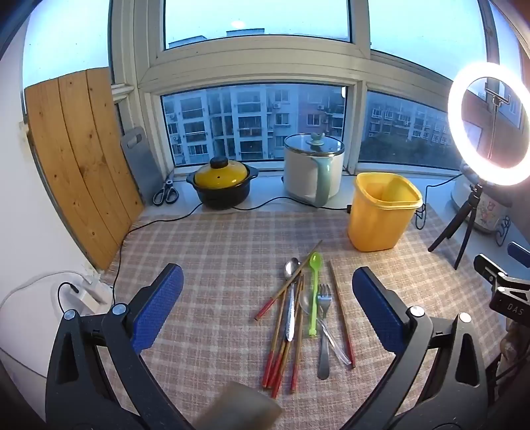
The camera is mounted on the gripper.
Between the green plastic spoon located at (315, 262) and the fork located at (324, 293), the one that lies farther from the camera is the green plastic spoon.
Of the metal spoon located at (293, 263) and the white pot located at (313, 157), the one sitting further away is the white pot.
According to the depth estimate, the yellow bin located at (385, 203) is 31 centimeters from the camera.
